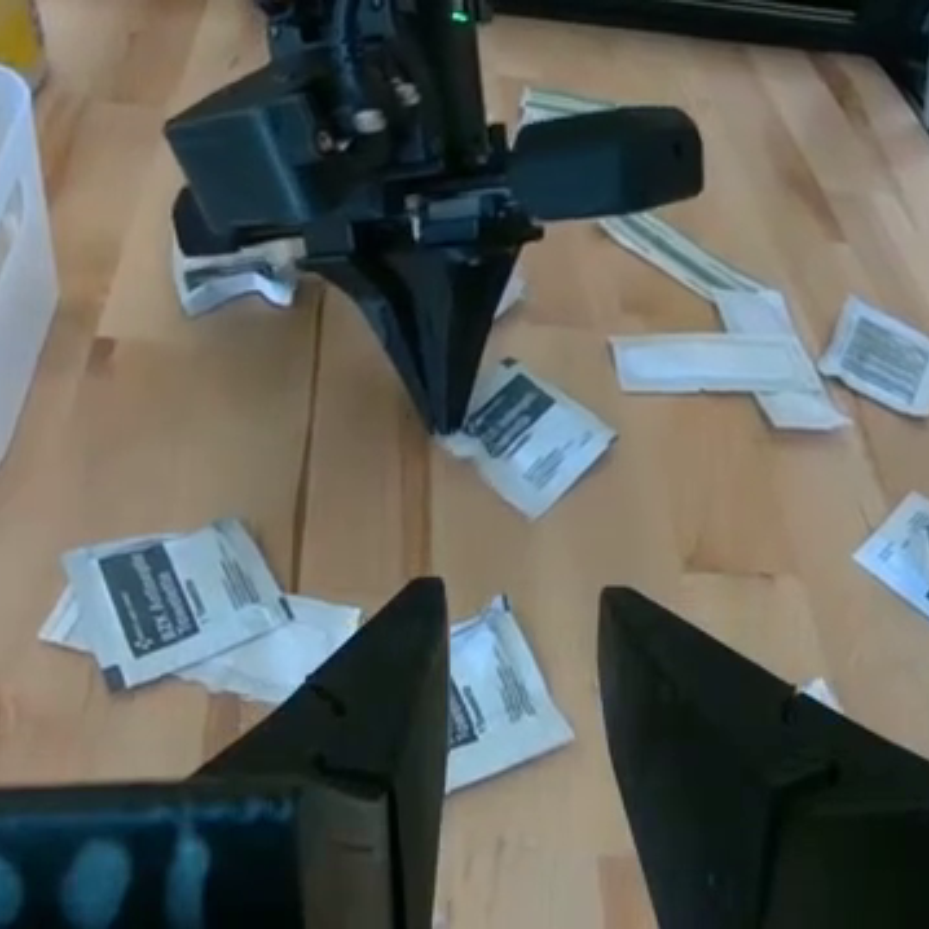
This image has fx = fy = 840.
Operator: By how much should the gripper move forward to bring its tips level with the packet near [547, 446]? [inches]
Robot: 8.2in
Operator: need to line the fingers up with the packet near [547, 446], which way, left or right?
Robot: right
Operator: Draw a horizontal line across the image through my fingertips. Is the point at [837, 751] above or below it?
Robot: below
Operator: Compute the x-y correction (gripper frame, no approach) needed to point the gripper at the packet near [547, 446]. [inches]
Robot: 0.9in right, then 1.7in down
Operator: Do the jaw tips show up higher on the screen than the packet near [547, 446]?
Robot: no
